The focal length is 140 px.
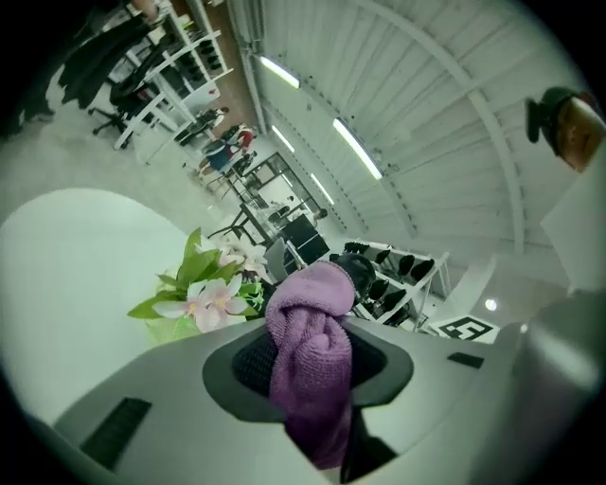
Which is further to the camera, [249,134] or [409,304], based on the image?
[249,134]

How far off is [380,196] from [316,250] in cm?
183.1

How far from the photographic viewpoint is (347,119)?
2.016m

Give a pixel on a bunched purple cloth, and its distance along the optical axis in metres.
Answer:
(310, 346), 0.072 metres

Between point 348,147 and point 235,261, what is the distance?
3240 mm

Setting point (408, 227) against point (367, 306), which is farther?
point (408, 227)

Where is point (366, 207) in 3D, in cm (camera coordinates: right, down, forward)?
(161.1, -94.1, 350.7)

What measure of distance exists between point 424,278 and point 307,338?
1.482 meters

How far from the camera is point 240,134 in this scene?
2.125 meters

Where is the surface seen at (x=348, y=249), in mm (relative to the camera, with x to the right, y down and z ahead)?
(835, 108, 2661)

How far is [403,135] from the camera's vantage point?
1255 millimetres

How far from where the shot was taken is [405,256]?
4.547 ft

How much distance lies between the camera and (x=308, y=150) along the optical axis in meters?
3.794

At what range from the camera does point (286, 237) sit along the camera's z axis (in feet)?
7.526

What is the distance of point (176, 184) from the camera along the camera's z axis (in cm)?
150.9

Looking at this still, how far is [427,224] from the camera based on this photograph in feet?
6.776

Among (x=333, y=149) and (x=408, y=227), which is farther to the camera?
(x=333, y=149)

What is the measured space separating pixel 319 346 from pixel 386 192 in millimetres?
2844
